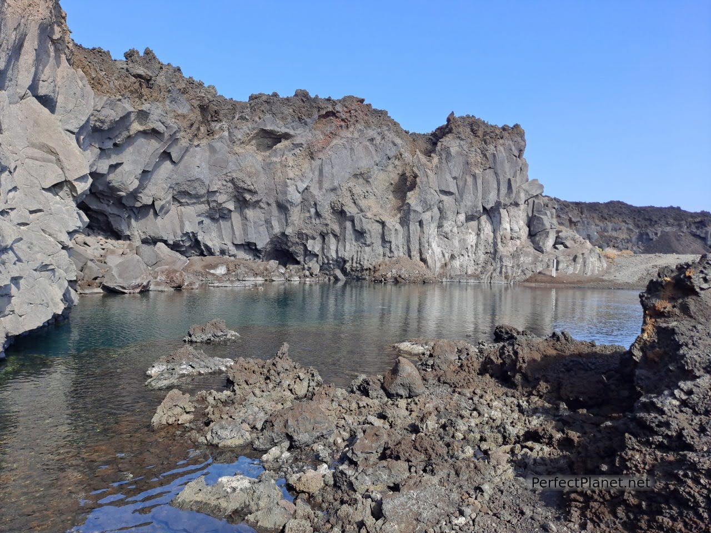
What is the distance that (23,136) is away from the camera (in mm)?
24891

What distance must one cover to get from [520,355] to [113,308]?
28611mm

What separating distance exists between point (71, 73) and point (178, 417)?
29083 millimetres

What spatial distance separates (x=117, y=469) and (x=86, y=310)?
1008 inches

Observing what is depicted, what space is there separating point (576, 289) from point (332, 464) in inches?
2649

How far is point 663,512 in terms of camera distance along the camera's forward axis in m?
7.25

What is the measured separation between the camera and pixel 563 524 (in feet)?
25.8

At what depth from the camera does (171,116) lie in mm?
51156

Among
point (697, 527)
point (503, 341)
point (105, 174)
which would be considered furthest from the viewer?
point (105, 174)

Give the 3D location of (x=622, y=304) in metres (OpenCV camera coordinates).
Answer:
(27.31, 3.89, 49.25)

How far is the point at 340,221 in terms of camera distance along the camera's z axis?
69.0 meters

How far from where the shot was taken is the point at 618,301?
5294 cm

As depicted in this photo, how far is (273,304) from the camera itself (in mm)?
40375

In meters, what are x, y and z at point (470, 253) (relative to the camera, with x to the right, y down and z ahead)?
(18.59, -2.11, 77.62)

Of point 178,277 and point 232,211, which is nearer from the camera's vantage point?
point 178,277

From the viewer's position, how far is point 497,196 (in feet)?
249

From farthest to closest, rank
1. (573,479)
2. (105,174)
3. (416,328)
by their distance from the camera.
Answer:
(105,174)
(416,328)
(573,479)

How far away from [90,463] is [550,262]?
3063 inches

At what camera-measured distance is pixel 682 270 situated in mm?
13297

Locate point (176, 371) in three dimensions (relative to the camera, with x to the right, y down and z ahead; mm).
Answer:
(-6792, 3991, 18250)

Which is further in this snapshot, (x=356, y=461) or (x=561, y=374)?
(x=561, y=374)

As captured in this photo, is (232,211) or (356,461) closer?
(356,461)

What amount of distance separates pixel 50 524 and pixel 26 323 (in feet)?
45.6
